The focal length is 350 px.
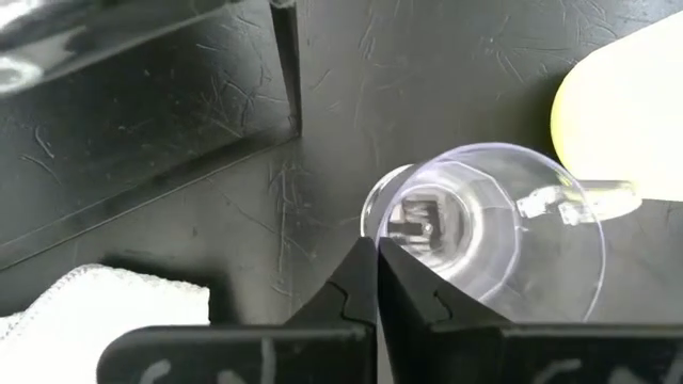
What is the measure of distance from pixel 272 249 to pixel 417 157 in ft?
0.30

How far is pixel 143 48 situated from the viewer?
16.5 cm

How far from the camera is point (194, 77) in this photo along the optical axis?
0.554 ft

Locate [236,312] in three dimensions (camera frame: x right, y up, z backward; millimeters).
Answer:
(-55, -59, -175)

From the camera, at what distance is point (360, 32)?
17.9 centimetres

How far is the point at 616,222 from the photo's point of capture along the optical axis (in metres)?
0.20

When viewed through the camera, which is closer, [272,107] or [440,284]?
[440,284]

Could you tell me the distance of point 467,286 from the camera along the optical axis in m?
0.15

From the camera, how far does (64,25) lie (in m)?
0.16

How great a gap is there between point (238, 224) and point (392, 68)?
11.4 cm

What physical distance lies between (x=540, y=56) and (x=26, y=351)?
0.906 ft

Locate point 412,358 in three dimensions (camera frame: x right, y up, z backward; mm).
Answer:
(14, -32, -68)

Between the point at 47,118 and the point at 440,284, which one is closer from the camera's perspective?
the point at 440,284

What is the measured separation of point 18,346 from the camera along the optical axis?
13.0 centimetres

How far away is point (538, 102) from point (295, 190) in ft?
0.47

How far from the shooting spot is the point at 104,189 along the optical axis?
0.17 meters
